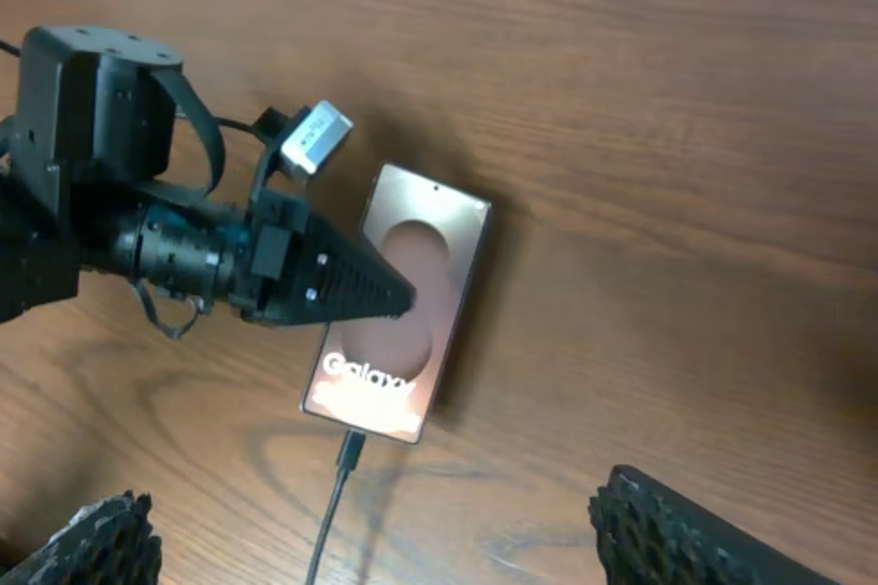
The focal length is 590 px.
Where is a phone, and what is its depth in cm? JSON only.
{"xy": [376, 371], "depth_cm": 37.4}
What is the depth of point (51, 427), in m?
0.50
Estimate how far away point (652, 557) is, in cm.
7.9
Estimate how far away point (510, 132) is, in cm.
46.5
